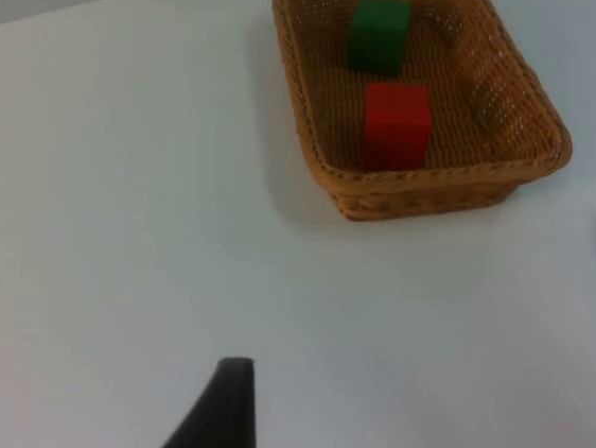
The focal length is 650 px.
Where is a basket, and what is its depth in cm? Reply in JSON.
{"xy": [427, 183], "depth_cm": 45.3}
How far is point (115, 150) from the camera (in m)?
0.565
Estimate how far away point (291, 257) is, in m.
0.489
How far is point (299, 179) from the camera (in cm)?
54.1
